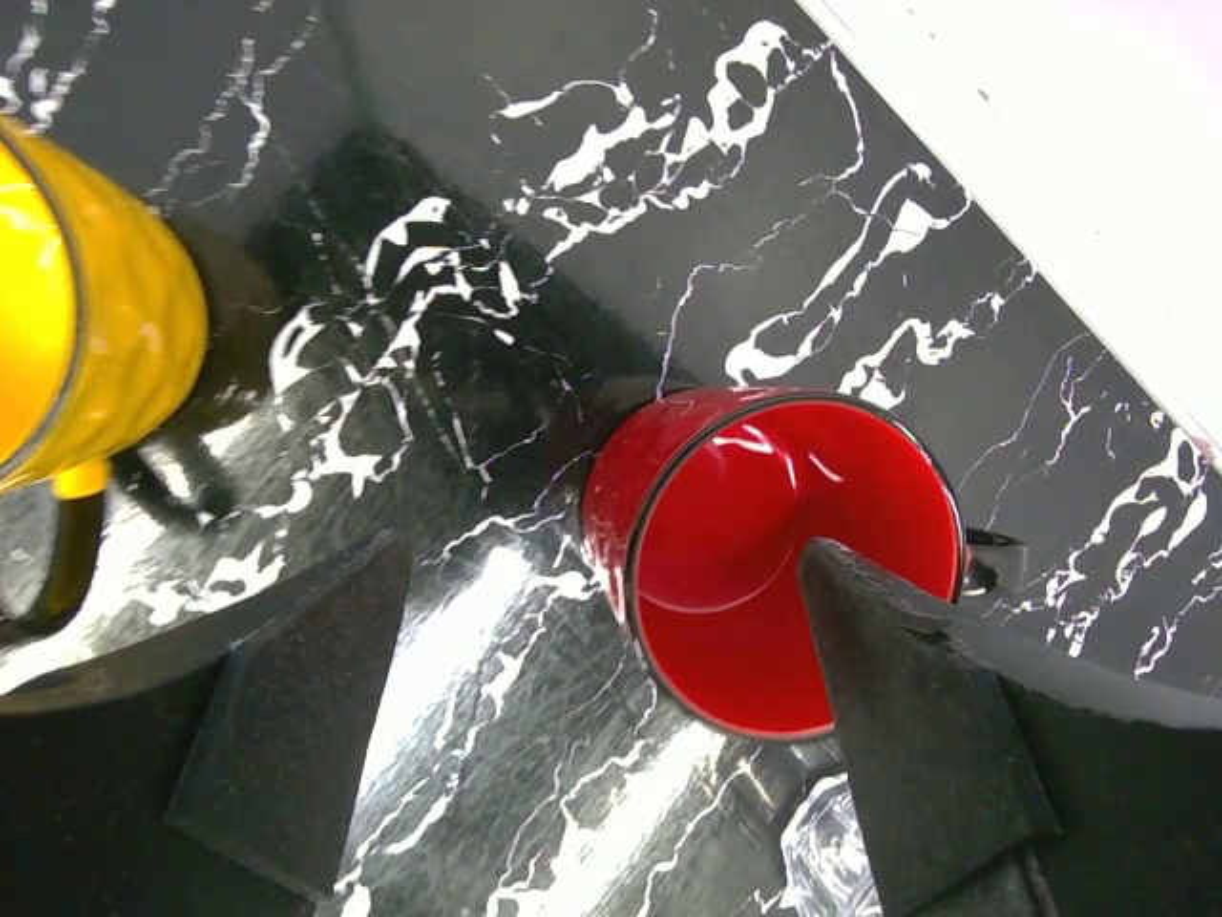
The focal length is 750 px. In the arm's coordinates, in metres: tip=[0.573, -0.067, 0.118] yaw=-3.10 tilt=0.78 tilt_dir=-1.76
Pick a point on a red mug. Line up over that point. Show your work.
Red mug: at (711, 488)
Spot straight below the gripper: (538, 489)
Error right in the picture ~ 0.058 m
Error up in the picture ~ 0.002 m
Picture right, in the arm's axes = (cos(yaw), sin(yaw)) = (cos(-3.10), sin(-3.10)) = (-0.999, -0.042)
Picture up, in the arm's axes = (-sin(yaw), cos(yaw)) = (0.042, -0.999)
Move = error right * picture right + error up * picture up = 0.058 * (-0.999, -0.042) + 0.002 * (0.042, -0.999) = (-0.058, -0.004) m
New position = tip + move = (0.573, -0.067) + (-0.058, -0.004) = (0.515, -0.071) m
Distance to move = sqrt((-0.058)**2 + (-0.004)**2) = 0.058 m
Lined up to begin with (within 0.02 m)? 0.058 >= 0.02, so no
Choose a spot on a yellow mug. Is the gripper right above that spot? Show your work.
Yellow mug: at (104, 314)
Spot straight below the gripper: (538, 489)
Error right in the picture ~ -0.098 m
Error up in the picture ~ 0.049 m
Picture right, in the arm's axes = (cos(yaw), sin(yaw)) = (cos(-3.10), sin(-3.10)) = (-0.999, -0.042)
Picture up, in the arm's axes = (-sin(yaw), cos(yaw)) = (0.042, -0.999)
Move = error right * picture right + error up * picture up = -0.098 * (-0.999, -0.042) + 0.049 * (0.042, -0.999) = (0.100, -0.045) m
New position = tip + move = (0.573, -0.067) + (0.100, -0.045) = (0.673, -0.112) m
Distance to move = sqrt(0.100**2 + (-0.045)**2) = 0.110 m
Lined up (within 0.02 m)? 0.110 >= 0.02, so no
